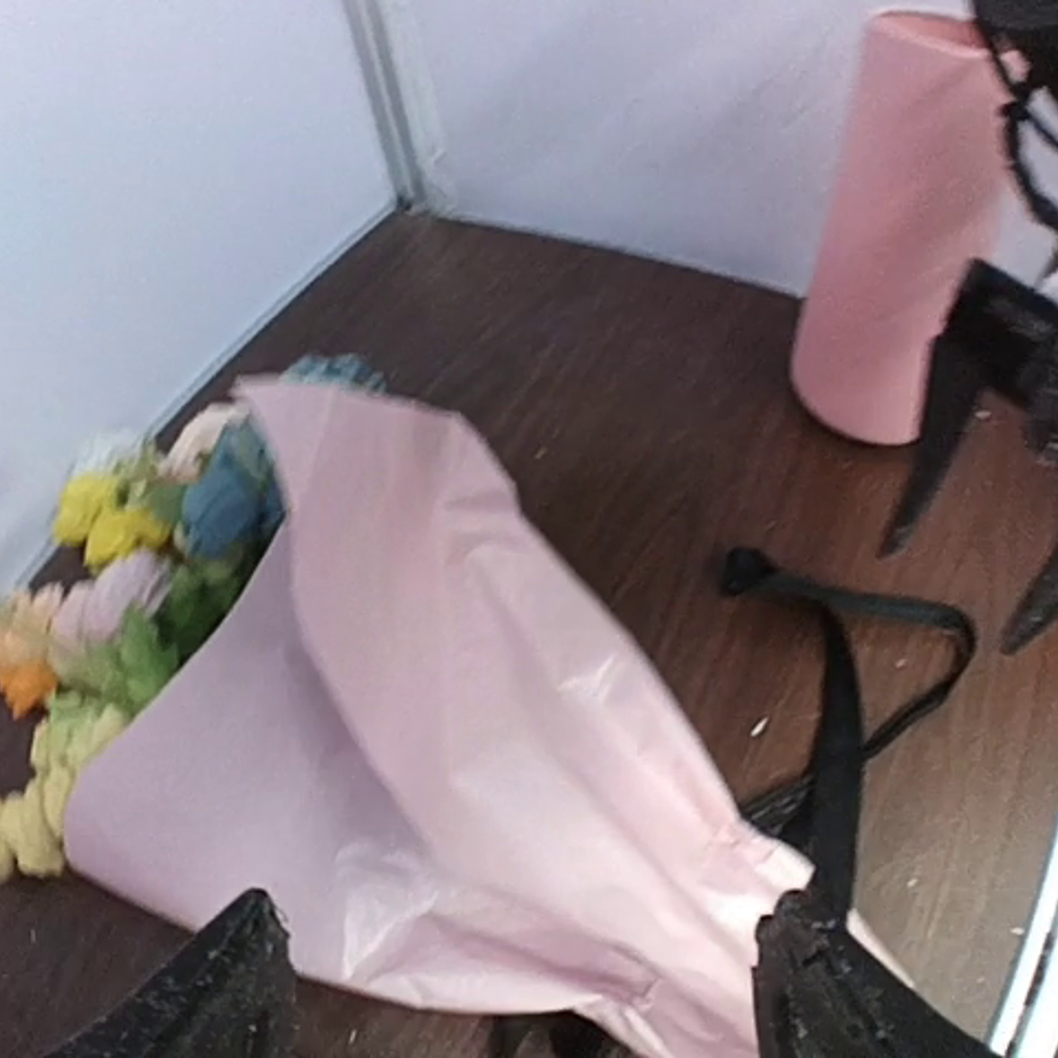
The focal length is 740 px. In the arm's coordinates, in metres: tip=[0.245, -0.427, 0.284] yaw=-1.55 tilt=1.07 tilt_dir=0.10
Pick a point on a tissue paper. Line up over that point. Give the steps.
Tissue paper: at (452, 728)
Going straight down, the gripper lands at: (589, 991)
Gap right in the image: about -0.047 m
Gap up in the image: about 0.097 m
Image right, in the arm's axes = (cos(yaw), sin(yaw)) = (cos(-1.55), sin(-1.55)) = (0.021, -1.000)
Image up, in the arm's axes = (-sin(yaw), cos(yaw)) = (1.000, 0.021)
Move = gap right * image right + gap up * image up = -0.047 * (0.021, -1.000) + 0.097 * (1.000, 0.021) = (0.096, 0.049) m
Goal = tip + move = (0.245, -0.427) + (0.096, 0.049) = (0.341, -0.378) m
Distance to move = sqrt(0.096^2 + 0.049^2) = 0.108 m
Lined up to begin with (within 0.02 m)? 0.108 >= 0.02, so no
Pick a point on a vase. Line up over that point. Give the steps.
Vase: at (893, 221)
Going straight down, the gripper lands at: (589, 991)
Gap right in the image: about 0.189 m
Gap up in the image: about 0.335 m
Image right, in the arm's axes = (cos(yaw), sin(yaw)) = (cos(-1.55), sin(-1.55)) = (0.021, -1.000)
Image up, in the arm's axes = (-sin(yaw), cos(yaw)) = (1.000, 0.021)
Move = gap right * image right + gap up * image up = 0.189 * (0.021, -1.000) + 0.335 * (1.000, 0.021) = (0.339, -0.182) m
Goal = tip + move = (0.245, -0.427) + (0.339, -0.182) = (0.584, -0.609) m
Distance to move = sqrt(0.339^2 + (-0.182)^2) = 0.385 m
Lined up to begin with (within 0.02 m)? 0.385 >= 0.02, so no
